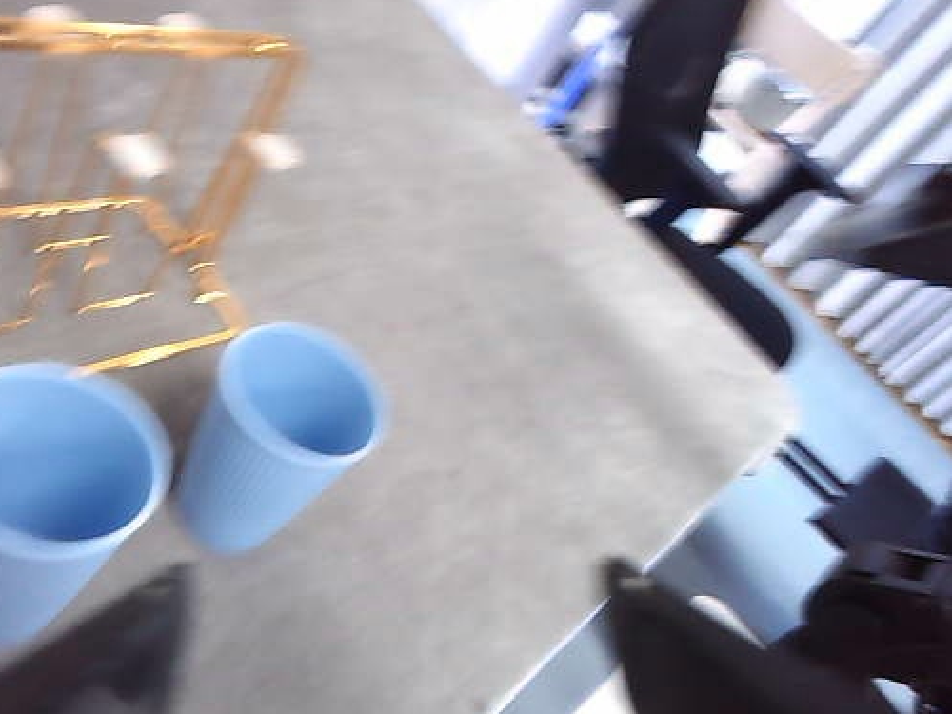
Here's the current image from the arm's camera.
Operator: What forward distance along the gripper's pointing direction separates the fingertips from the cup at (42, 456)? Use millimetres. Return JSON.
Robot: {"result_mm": 227}
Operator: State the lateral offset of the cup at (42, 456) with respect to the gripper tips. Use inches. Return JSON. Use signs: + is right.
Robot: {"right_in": -6.0}
